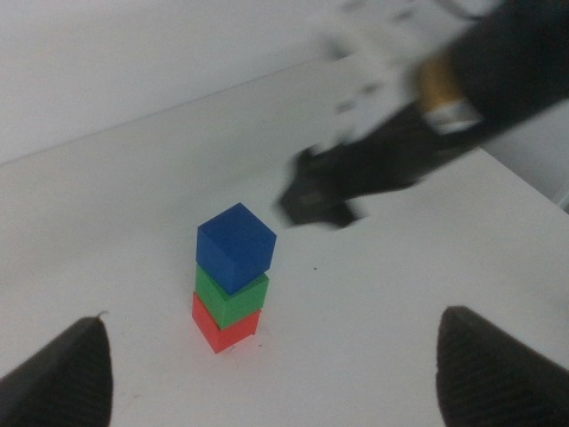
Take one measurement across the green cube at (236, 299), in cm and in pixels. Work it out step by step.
Physical size: about 6.3 cm
Edges: (198, 295), (262, 303)
Size in the image = sqrt((262 - 198)^2 + (303 - 295)^2) = 64 px
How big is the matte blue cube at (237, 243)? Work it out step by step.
Physical size: about 6.6 cm
Edges: (208, 273), (260, 221)
Size in the image = sqrt((260 - 208)^2 + (273 - 221)^2) = 74 px
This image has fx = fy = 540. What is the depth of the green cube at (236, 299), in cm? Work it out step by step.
Depth = focal length * physical size / size in the image = 540 * 6.3 / 64 = 53.2 cm
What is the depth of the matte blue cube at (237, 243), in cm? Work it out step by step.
Depth = focal length * physical size / size in the image = 540 * 6.6 / 74 = 48.2 cm
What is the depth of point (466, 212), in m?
0.71
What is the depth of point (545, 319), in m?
0.62
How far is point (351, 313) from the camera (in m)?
0.60
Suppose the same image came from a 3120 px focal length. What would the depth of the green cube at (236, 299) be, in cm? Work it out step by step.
Depth = focal length * physical size / size in the image = 3120 * 6.3 / 64 = 307.1 cm
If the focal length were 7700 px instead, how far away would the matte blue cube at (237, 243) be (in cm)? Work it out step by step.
Depth = focal length * physical size / size in the image = 7700 * 6.6 / 74 = 686.8 cm
